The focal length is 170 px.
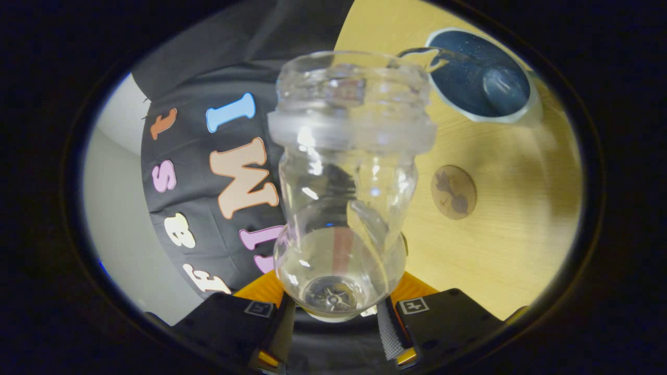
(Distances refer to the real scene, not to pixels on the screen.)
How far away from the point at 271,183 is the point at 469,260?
2.506 ft

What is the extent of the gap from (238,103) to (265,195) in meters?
0.578

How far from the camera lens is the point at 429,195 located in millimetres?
320

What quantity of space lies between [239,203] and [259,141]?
34.2cm

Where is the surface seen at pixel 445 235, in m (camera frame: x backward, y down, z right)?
(-0.289, 0.096, 0.221)

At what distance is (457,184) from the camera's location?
233mm

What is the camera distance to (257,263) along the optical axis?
2.517 feet

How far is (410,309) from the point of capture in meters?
0.060

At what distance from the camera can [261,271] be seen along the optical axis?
0.777 m

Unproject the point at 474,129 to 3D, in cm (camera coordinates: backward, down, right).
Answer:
(-15.9, -10.1, 18.7)

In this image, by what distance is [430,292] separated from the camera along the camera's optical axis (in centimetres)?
7.7

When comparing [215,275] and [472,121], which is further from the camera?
[215,275]

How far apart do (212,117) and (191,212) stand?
1.958 ft

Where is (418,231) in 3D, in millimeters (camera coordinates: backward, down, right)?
(-385, 107, 201)

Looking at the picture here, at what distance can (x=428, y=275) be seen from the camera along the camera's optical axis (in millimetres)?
368

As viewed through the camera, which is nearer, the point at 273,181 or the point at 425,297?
the point at 425,297

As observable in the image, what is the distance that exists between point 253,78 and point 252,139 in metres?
0.440

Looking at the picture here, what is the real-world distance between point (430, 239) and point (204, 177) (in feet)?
3.198

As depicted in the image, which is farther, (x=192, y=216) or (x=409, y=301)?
(x=192, y=216)

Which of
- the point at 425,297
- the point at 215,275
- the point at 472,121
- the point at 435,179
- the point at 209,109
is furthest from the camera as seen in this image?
the point at 215,275

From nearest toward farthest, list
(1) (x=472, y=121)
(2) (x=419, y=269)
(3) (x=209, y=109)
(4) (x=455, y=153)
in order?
(1) (x=472, y=121) < (4) (x=455, y=153) < (2) (x=419, y=269) < (3) (x=209, y=109)

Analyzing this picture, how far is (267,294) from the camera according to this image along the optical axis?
82mm

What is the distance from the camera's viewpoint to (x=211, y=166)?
2.202 feet
